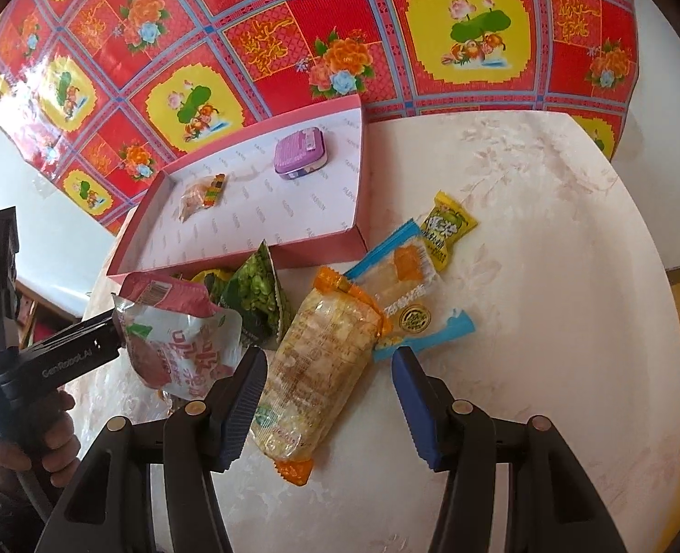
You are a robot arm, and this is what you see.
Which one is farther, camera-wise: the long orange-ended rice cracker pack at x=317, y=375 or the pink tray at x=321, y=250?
the pink tray

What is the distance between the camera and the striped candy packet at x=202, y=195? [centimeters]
around 25.3 centimeters

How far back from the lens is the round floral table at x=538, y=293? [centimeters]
around 12.8 centimeters

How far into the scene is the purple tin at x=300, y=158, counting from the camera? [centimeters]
around 22.2 centimeters

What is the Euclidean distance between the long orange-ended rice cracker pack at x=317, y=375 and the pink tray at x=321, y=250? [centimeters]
around 7.7 centimeters

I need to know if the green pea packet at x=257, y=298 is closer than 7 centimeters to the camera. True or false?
false

